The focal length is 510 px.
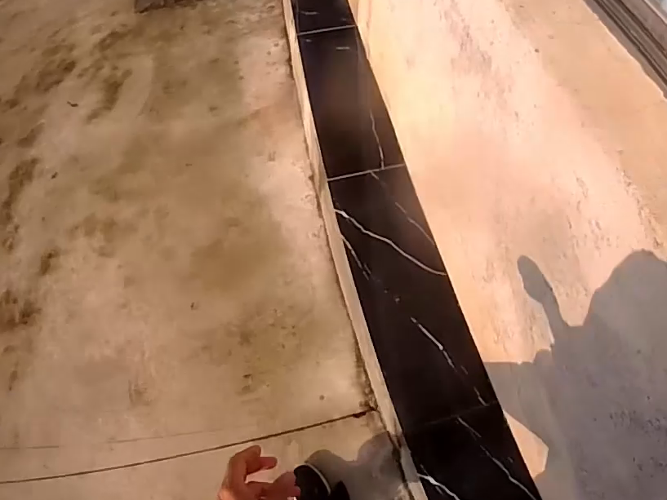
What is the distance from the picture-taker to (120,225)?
1806 millimetres

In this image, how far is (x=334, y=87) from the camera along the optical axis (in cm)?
191.6

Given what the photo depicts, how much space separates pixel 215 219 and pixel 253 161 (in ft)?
0.956

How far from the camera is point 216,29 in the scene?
7.762ft

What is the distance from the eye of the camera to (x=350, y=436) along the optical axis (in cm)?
135.8

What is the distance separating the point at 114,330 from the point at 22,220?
746 millimetres

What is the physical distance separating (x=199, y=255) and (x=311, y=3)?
1.235m

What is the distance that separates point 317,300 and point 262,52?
1.258m

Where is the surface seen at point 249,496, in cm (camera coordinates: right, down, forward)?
(-9.3, 23.0, 43.7)

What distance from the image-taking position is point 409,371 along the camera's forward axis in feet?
4.180

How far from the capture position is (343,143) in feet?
5.677

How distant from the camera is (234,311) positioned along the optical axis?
1576 millimetres

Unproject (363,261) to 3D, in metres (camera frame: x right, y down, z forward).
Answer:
(0.085, 0.031, 1.444)

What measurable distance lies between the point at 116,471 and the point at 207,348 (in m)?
0.503

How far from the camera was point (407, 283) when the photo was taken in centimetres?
140.6

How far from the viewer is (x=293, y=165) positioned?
1855 millimetres

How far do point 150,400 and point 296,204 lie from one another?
83.6 centimetres

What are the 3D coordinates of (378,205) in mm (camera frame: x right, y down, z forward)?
(136, -135, 1526)
